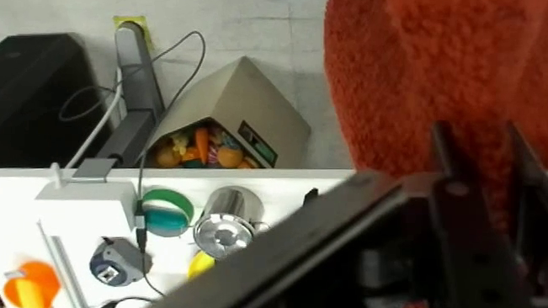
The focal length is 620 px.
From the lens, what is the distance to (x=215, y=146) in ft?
4.878

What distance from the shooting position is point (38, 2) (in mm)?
1570

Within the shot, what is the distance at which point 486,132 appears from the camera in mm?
150

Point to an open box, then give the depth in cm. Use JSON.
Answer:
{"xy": [256, 105], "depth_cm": 146.4}

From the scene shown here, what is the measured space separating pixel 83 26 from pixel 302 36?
54.2cm

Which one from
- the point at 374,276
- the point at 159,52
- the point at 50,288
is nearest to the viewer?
the point at 374,276

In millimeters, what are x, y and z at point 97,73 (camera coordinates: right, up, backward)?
(-444, 209, -1658)

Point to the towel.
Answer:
(467, 32)

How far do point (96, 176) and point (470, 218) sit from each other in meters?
0.959

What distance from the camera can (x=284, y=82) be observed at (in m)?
1.536

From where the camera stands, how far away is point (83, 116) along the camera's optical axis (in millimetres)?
1609

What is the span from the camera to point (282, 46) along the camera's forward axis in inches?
58.25

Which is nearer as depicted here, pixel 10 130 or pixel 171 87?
pixel 10 130

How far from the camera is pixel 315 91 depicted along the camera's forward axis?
1.527 metres

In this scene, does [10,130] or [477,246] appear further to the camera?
[10,130]

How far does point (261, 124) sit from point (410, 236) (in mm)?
1321

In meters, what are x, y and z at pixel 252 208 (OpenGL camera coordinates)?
(-0.029, -0.080, -0.950)

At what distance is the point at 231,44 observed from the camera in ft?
4.963

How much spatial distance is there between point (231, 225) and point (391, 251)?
79.7 cm
